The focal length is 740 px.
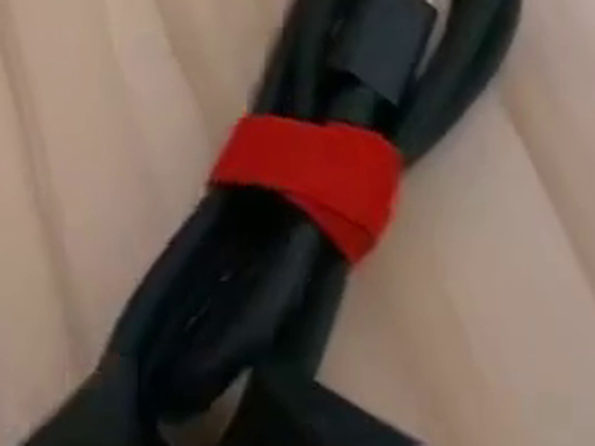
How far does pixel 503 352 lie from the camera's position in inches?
5.74

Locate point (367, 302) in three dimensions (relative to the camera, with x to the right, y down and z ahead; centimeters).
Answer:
(1.3, 1.5, 14.5)

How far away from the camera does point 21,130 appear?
146 mm

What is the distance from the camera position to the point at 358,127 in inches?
4.95

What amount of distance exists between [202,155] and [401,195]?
40mm

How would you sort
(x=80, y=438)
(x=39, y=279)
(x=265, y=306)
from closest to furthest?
(x=80, y=438) < (x=265, y=306) < (x=39, y=279)

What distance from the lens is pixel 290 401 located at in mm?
89

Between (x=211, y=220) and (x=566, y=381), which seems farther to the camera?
(x=566, y=381)

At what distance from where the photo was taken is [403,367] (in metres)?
0.14

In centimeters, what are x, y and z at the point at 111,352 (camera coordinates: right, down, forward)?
(-2.8, 2.0, 10.8)

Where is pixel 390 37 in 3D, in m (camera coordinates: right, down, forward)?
(0.015, -0.032, 0.134)

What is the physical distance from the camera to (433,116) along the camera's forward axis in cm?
13.7

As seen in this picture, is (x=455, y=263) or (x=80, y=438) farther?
(x=455, y=263)

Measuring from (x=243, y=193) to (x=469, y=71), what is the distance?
0.05 meters

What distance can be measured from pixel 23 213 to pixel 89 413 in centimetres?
7.4

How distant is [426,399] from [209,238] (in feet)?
0.17

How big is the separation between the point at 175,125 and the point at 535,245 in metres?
0.07

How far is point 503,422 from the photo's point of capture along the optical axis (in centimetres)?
14.2

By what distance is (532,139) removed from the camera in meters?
0.16

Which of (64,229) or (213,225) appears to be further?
(64,229)

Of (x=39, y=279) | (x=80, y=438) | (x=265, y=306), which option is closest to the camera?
(x=80, y=438)

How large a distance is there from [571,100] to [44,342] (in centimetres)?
11.6

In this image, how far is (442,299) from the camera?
147mm
